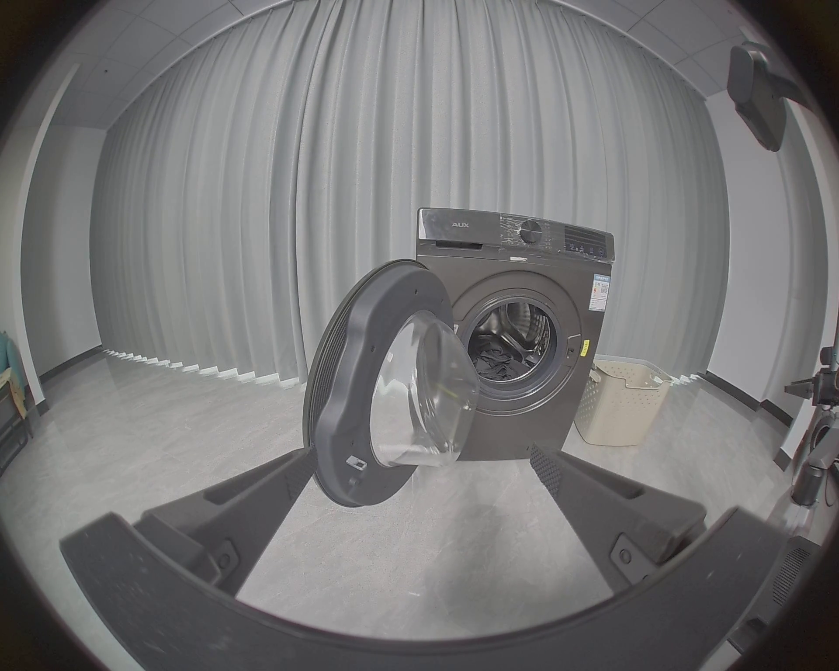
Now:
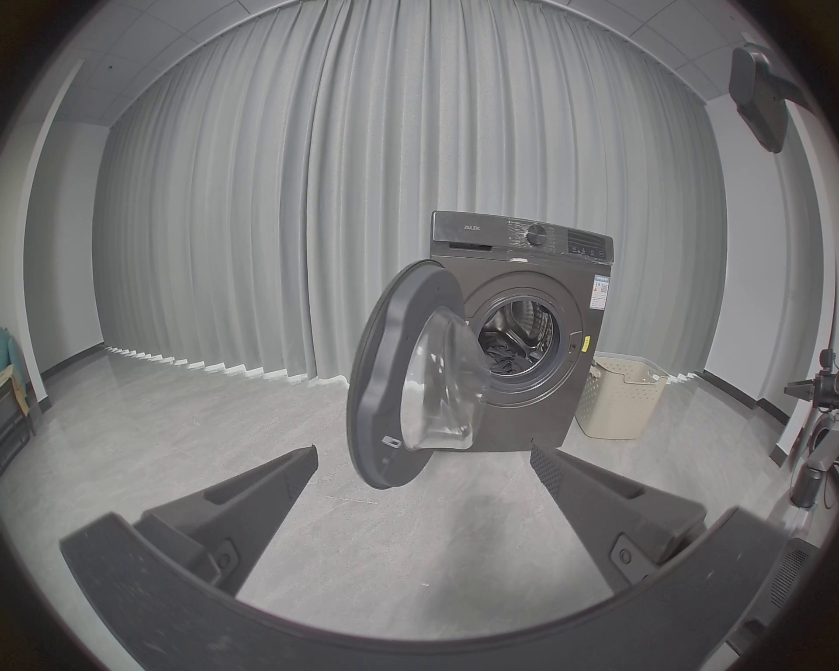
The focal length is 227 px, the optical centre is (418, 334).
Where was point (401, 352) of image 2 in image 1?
[365, 364]
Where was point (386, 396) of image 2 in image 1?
[347, 415]
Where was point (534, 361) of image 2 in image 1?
[530, 365]
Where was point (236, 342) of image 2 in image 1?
[228, 345]
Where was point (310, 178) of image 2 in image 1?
[299, 179]
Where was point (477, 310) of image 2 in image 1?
[467, 313]
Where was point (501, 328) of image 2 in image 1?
[496, 331]
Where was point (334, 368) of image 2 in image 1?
hidden
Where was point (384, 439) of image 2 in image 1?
[349, 460]
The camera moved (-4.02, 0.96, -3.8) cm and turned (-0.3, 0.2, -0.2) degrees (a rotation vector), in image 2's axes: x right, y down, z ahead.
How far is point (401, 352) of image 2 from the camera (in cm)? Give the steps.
In image 1: (365, 364)
Lens distortion: small
Without the rotation = (365, 364) rotated by (0.3, -0.2, 0.2) degrees = (364, 363)
Parallax in x = 364 - 401 = -37 px
Pixels from centre = 364 - 418 = -54 px
Depth = (focal length · move right - pixels from centre · move ahead) / parallax = (227 · (-4.02) - (-54) · (-3.8)) / (-37) = (-912.54 - 205.2) / (-37) = -1117.74 / (-37) = 30.2 cm
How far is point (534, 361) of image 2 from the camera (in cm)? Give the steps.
In image 1: (530, 365)
Lens distortion: small
Without the rotation = (530, 365) rotated by (0.3, -0.2, 0.2) degrees = (529, 364)
Parallax in x = 529 - 534 = -5 px, too small to triangulate
Estimated depth ≈ 84.2 cm
